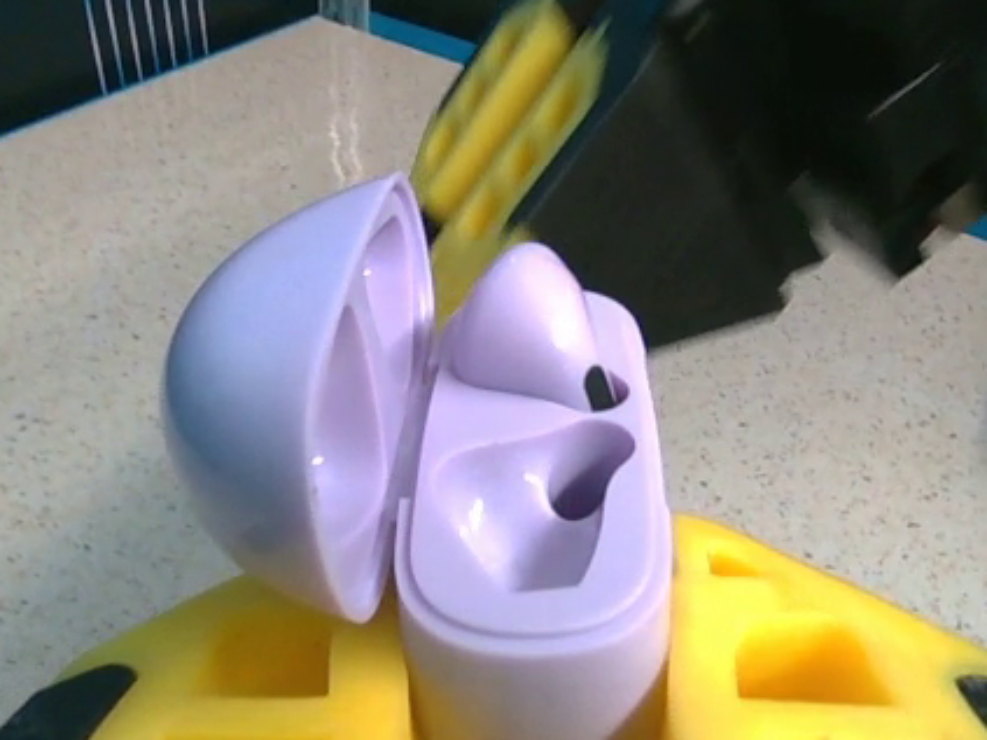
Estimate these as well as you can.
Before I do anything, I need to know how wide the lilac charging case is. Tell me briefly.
Side to side, the width of the lilac charging case is about 4.2 cm.
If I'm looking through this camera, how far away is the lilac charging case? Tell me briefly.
The lilac charging case lies at roughly 6.7 cm from the camera.
